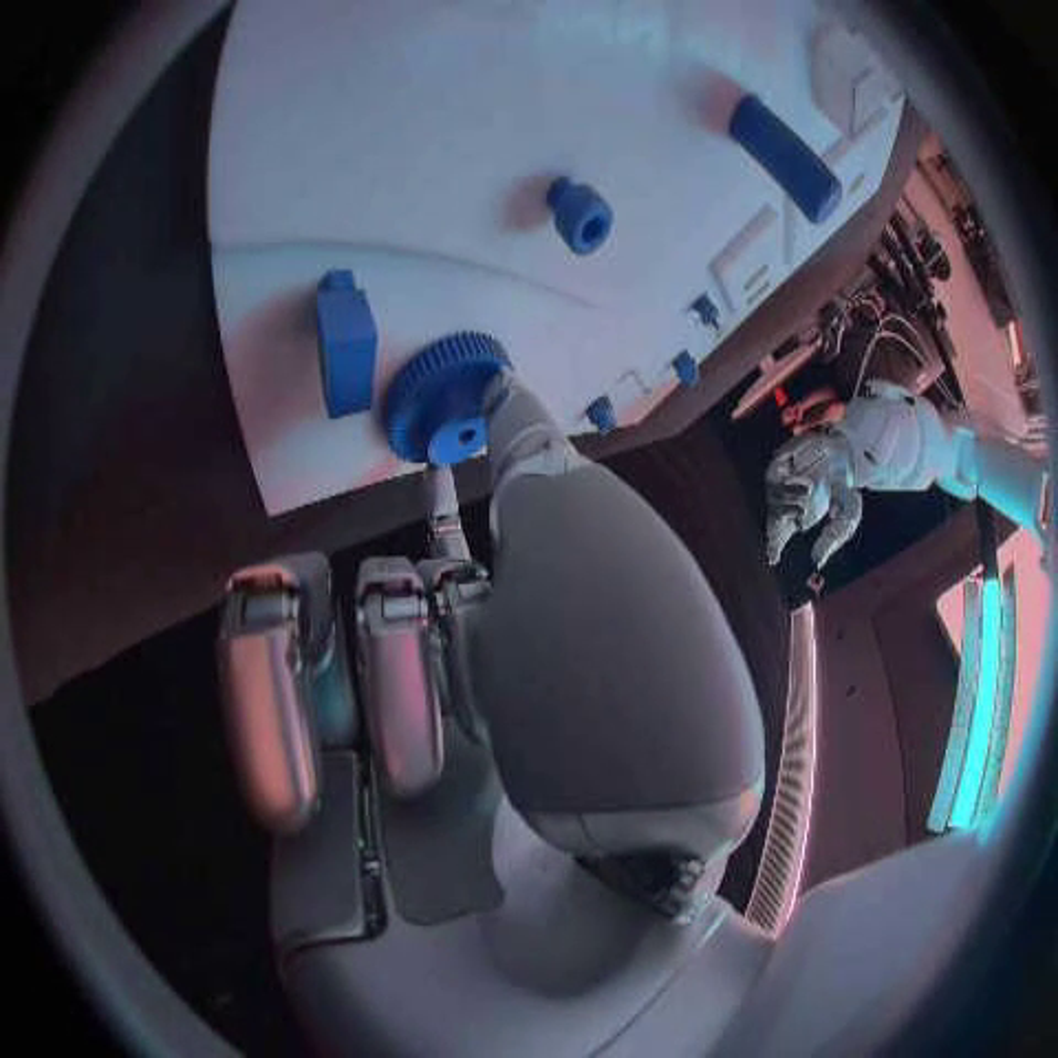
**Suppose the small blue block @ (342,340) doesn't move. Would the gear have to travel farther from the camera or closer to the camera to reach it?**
Closer

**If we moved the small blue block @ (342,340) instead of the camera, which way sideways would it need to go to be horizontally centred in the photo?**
Right

